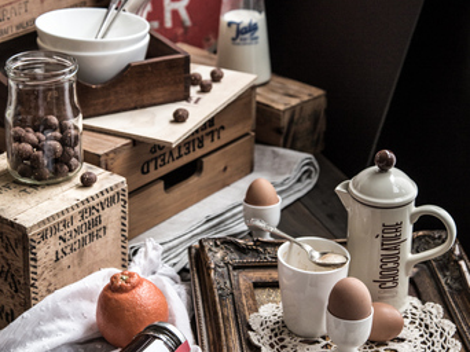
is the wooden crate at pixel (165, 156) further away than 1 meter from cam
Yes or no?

Yes

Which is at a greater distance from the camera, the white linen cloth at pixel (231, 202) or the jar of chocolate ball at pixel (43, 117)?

The white linen cloth

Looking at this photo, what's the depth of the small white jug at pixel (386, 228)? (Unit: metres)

1.43 meters

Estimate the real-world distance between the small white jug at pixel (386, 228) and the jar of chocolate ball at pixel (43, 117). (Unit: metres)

0.40 meters

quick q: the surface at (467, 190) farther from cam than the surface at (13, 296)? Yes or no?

Yes

